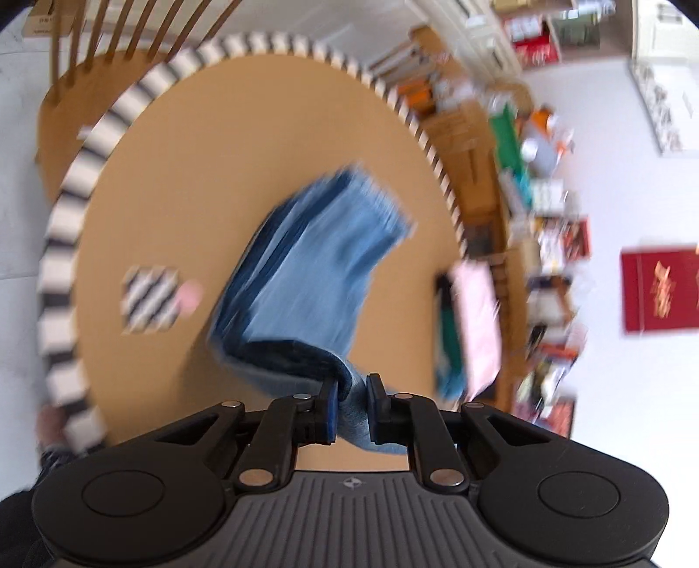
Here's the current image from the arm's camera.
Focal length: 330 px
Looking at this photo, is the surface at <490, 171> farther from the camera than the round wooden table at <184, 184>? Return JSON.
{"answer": true}
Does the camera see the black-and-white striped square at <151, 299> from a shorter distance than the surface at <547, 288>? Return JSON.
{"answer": true}
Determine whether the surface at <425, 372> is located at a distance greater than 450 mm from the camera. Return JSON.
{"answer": true}
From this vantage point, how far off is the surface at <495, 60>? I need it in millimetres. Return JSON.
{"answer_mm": 1148}
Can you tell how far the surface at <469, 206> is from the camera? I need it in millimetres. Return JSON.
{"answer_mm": 1178}
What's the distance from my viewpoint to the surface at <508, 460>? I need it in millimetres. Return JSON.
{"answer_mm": 63}
